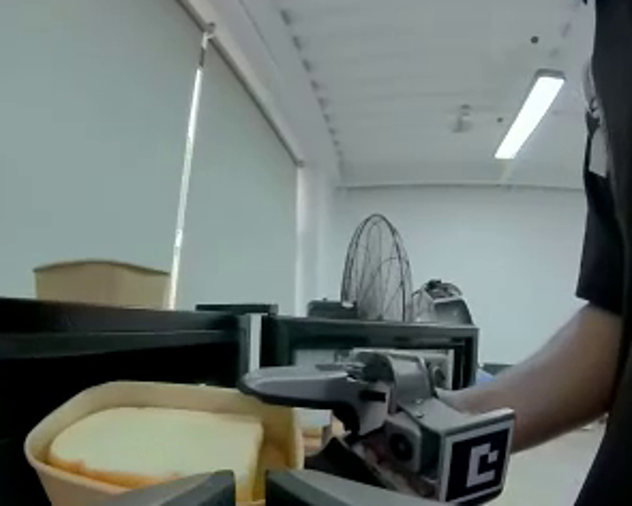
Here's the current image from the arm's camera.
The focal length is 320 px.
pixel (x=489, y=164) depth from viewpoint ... 145.1 inches.
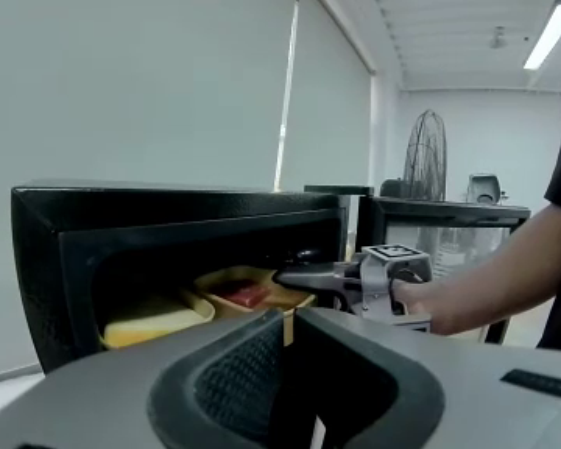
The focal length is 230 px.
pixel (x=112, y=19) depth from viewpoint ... 18.8 inches.
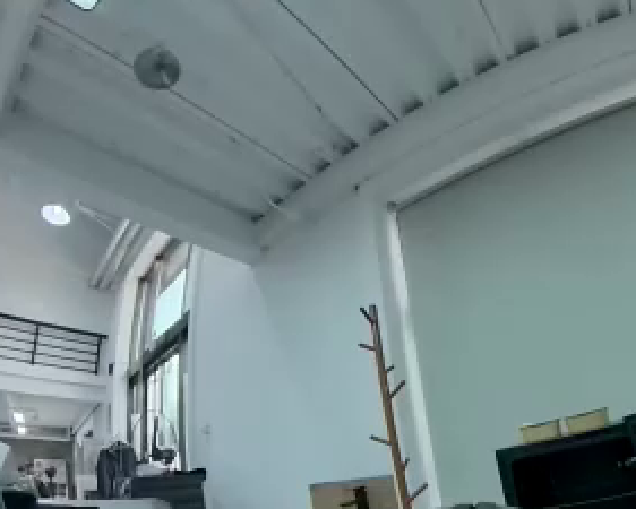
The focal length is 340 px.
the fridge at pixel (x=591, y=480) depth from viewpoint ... 19.0 inches.
